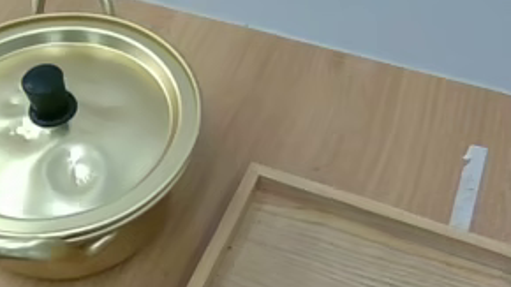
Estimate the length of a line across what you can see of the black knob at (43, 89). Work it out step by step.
Physical size ~ 3.3 cm
Edge pixels: (32, 67), (60, 124)
Size in the image = sqrt((60 - 32)**2 + (124 - 67)**2) = 64 px
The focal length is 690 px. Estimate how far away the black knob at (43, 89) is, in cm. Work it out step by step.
Distance from the camera = focal length * physical size / size in the image = 690 * 3.3 / 64 = 35.6 cm
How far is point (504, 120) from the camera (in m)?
0.464
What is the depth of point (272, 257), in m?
0.399
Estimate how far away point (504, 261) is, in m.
0.379
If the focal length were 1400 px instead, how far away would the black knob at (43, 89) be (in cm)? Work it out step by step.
Distance from the camera = focal length * physical size / size in the image = 1400 * 3.3 / 64 = 72.2 cm
